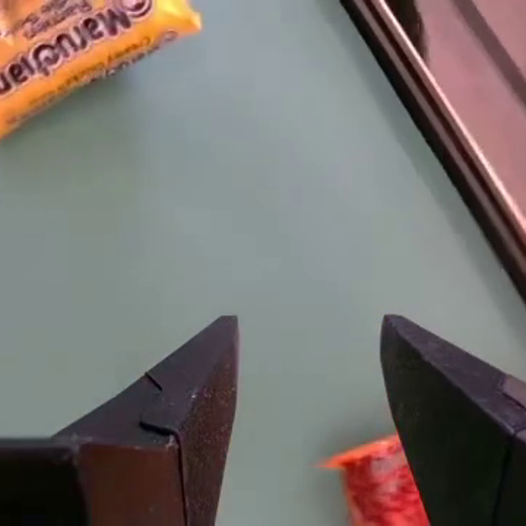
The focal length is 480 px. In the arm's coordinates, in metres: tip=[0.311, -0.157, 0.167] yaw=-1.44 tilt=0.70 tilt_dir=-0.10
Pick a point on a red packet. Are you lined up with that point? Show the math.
Red packet: at (373, 475)
Spot straight below the gripper: (240, 389)
Error right in the image ≈ 0.069 m
Error up in the image ≈ -0.044 m
Image right, in the arm's axes = (cos(yaw), sin(yaw)) = (cos(-1.44), sin(-1.44)) = (0.130, -0.991)
Image up, in the arm's axes = (-sin(yaw), cos(yaw)) = (0.991, 0.130)
Move = error right · image right + error up · image up = 0.069 · (0.130, -0.991) + (-0.044) · (0.991, 0.130) = (-0.035, -0.074) m
Goal = tip + move = (0.311, -0.157) + (-0.035, -0.074) = (0.276, -0.231) m
Distance to move = √((-0.035)² + (-0.074)²) = 0.082 m
Lined up (within 0.02 m)? 0.082 ≥ 0.02, so no
